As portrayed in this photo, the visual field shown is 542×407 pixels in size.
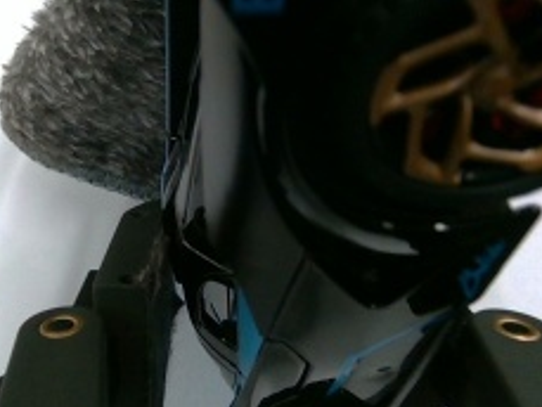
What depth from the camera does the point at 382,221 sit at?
5.3cm

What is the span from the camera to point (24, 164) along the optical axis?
0.184m

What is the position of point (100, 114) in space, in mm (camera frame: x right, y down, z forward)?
(-45, -24, 132)

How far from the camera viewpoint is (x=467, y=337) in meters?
0.072

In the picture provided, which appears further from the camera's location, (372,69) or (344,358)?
(344,358)

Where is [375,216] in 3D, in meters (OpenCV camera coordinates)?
(0.010, 0.001, 0.053)

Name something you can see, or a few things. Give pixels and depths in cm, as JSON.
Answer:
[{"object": "black toy car", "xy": [372, 159], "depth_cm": 4.7}]

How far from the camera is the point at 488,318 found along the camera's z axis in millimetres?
74

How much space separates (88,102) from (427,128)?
0.345ft

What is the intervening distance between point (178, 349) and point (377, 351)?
0.097m

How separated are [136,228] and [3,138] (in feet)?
0.436

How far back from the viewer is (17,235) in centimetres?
16.7

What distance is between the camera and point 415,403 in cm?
8.0

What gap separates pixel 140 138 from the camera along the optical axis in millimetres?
137

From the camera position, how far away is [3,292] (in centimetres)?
15.5

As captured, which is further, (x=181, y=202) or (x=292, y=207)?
(x=181, y=202)

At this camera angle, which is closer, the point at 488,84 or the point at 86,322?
the point at 488,84

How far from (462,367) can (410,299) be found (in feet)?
0.061
